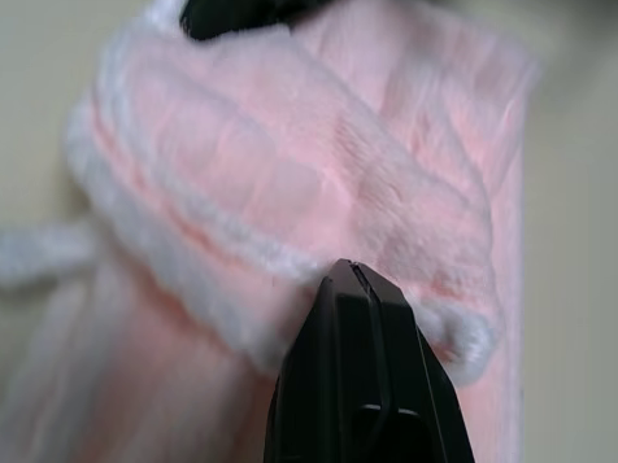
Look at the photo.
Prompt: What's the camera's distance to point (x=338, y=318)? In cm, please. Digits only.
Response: 9.8

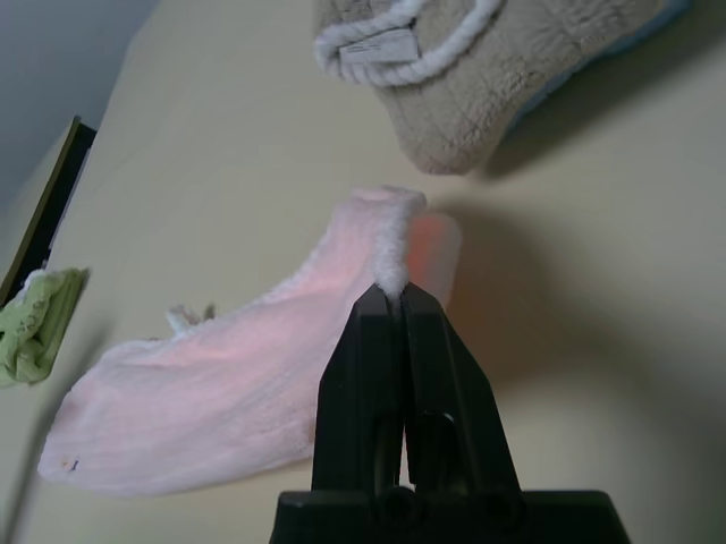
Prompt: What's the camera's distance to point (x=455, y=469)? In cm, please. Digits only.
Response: 7.9

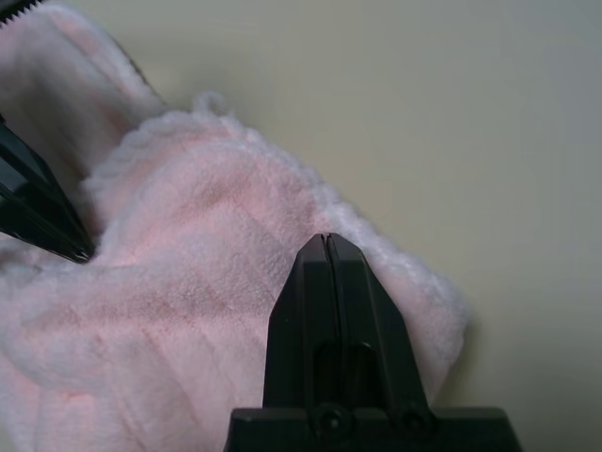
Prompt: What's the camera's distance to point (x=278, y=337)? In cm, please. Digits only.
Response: 8.6

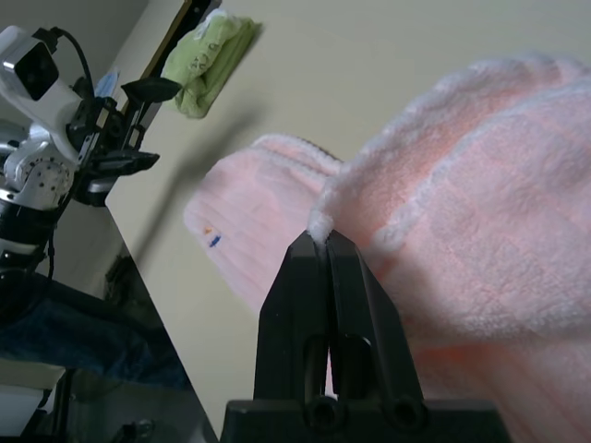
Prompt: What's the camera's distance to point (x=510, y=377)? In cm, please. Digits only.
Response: 12.0

